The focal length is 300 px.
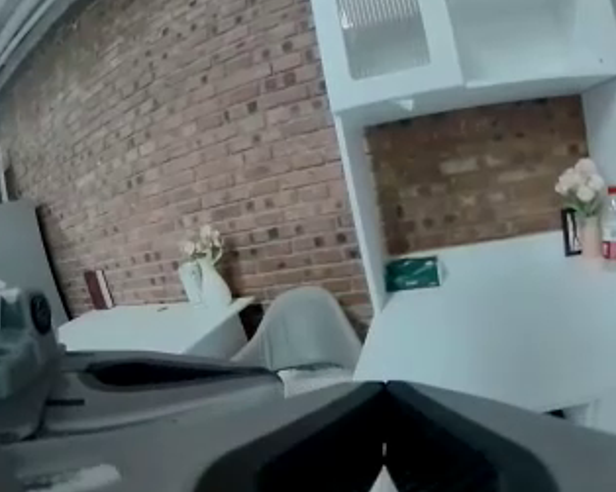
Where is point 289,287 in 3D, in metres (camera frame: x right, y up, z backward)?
(-0.076, -0.164, -1.199)

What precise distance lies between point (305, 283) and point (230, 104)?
74.7 cm

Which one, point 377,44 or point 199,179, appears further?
point 199,179

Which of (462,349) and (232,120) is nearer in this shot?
(462,349)

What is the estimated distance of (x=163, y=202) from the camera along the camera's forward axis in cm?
132.0

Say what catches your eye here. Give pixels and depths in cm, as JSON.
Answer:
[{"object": "bottle", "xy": [615, 224], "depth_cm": 49.3}, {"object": "green box", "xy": [412, 271], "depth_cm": 81.8}]

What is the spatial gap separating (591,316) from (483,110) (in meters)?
0.69

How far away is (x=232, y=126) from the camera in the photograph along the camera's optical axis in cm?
110.8

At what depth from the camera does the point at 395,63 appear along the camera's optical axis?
566 millimetres

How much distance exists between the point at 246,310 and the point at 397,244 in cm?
71.5

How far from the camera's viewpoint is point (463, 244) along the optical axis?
2.976 feet

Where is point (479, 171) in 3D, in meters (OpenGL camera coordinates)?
(0.548, 0.243, -0.828)

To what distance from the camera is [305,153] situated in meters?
1.03

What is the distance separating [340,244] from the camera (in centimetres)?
107.5

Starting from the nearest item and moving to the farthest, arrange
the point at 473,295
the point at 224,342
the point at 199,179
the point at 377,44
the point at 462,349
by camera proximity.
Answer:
the point at 462,349
the point at 377,44
the point at 473,295
the point at 224,342
the point at 199,179

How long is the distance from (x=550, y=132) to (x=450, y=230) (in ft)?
1.58

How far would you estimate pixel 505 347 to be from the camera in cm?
45.1

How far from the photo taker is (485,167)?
0.82 metres
